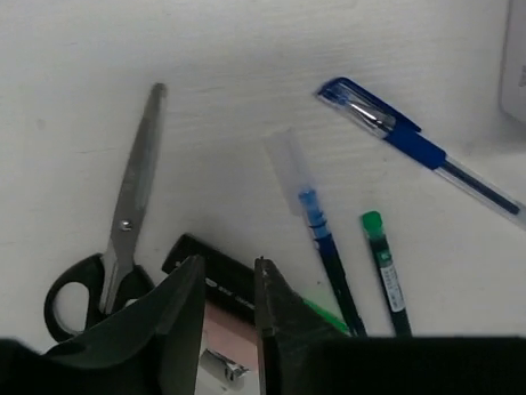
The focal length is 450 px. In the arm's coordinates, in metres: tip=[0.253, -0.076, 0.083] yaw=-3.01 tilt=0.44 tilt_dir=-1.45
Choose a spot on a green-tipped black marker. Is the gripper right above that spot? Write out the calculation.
Green-tipped black marker: at (371, 219)
Going straight down, the gripper lands at: (233, 184)
Gap right in the image ≈ 0.068 m
Gap up in the image ≈ -0.017 m
Image right, in the arm's axes = (cos(yaw), sin(yaw)) = (cos(-3.01), sin(-3.01)) = (-0.991, -0.131)
Image up, in the arm's axes = (-sin(yaw), cos(yaw)) = (0.131, -0.991)
Move = gap right × image right + gap up × image up = 0.068 × (-0.991, -0.131) + (-0.017) × (0.131, -0.991) = (-0.070, 0.008) m
Goal = tip + move = (0.253, -0.076) + (-0.070, 0.008) = (0.183, -0.068) m
Distance to move = √((-0.070)² + 0.008²) = 0.070 m
Lined up (within 0.02 m)? 0.070 ≥ 0.02, so no
